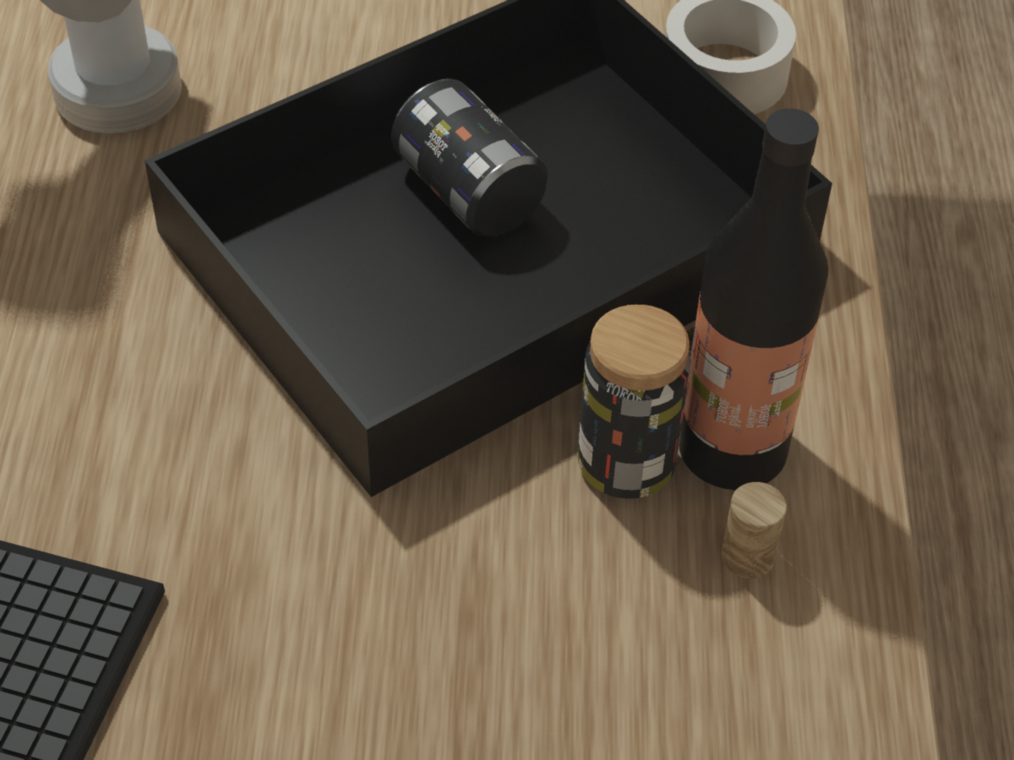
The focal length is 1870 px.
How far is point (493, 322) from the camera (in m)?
1.361
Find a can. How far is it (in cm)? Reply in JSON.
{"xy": [469, 158], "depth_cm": 137.0}
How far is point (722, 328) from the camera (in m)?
1.159
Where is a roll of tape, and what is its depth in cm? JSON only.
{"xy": [744, 31], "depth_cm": 154.9}
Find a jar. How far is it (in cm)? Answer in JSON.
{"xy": [633, 401], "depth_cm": 117.9}
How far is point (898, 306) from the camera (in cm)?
241.0
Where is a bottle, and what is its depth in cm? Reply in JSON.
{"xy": [756, 319], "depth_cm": 113.8}
